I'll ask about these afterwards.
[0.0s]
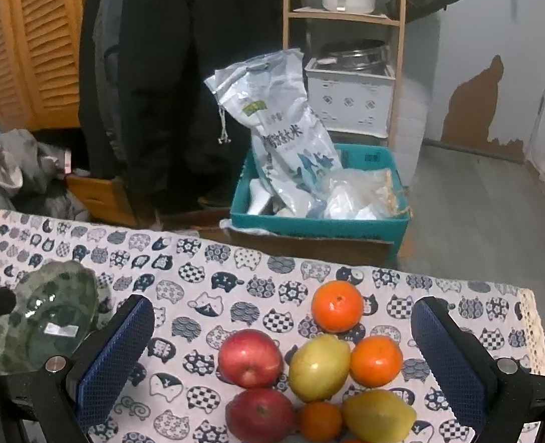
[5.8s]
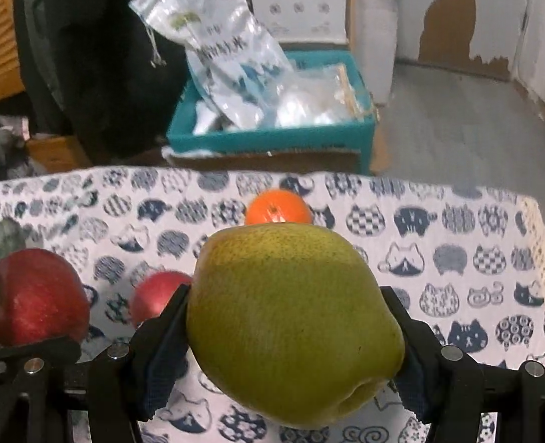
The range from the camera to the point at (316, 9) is 56.2cm.
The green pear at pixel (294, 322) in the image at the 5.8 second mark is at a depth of 8.7cm.
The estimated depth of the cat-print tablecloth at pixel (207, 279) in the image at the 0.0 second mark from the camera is 45.3cm.
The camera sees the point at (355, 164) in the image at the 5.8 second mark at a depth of 52.1cm.
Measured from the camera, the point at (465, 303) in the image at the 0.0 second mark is 36.8cm away.
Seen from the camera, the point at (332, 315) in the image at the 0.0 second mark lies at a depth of 36.2cm.
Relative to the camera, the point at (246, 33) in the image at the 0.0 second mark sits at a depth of 61.4cm.
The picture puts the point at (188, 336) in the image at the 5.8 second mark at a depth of 10.0cm.
